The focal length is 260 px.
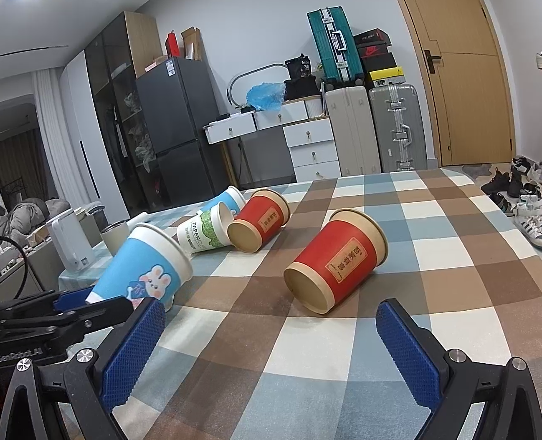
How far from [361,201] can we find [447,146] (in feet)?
8.14

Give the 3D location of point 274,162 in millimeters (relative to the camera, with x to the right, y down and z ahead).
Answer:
(33, -600, 2607)

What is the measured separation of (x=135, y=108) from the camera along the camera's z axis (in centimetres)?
252.6

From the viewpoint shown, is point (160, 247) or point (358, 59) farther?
point (358, 59)

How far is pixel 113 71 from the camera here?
93.99 inches

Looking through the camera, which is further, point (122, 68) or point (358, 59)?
point (122, 68)

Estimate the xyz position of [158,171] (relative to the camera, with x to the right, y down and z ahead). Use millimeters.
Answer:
(-1326, -578, 2774)

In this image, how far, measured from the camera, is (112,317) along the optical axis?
14.8 centimetres

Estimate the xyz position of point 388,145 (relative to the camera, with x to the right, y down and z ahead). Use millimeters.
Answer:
(881, -564, 1726)

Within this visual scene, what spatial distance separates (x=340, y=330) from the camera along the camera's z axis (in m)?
0.20

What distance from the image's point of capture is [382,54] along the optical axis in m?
1.63

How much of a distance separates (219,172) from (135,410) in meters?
2.48

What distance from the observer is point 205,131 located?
2267 mm

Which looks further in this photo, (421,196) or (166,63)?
(166,63)

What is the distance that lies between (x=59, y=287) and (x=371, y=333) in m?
1.23

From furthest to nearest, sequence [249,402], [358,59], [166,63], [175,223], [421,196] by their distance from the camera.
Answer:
1. [166,63]
2. [358,59]
3. [175,223]
4. [421,196]
5. [249,402]

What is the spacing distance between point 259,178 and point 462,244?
2.57m

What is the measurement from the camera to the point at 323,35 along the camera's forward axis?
1.61 m

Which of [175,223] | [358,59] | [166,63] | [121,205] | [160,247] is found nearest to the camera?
[160,247]

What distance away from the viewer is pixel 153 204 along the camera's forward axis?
10.034 feet

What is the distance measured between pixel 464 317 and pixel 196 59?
3.03 meters

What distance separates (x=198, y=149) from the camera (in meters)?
2.26

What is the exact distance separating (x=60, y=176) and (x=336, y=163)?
3.71 m
